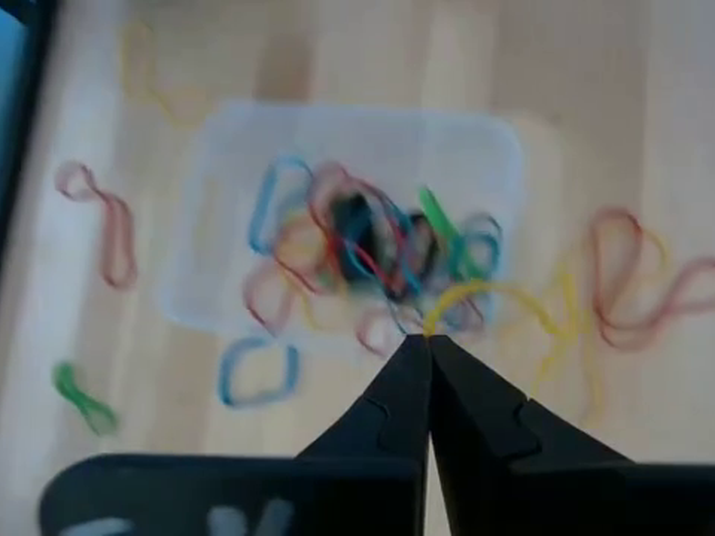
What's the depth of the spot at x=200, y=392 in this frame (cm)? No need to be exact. 36 cm
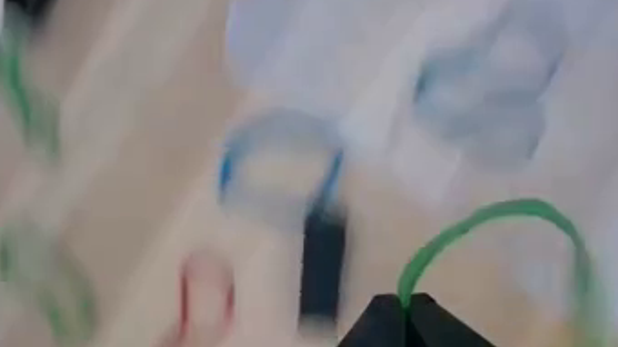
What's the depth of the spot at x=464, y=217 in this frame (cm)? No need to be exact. 29 cm
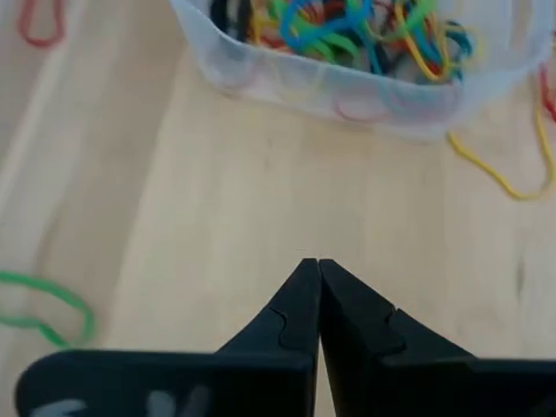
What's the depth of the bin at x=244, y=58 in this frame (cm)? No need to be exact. 22 cm
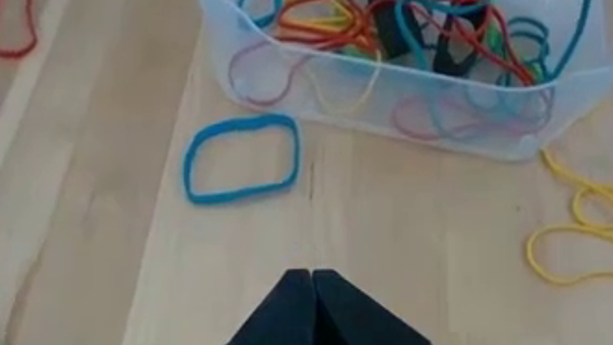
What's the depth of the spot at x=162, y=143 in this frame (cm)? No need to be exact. 30 cm
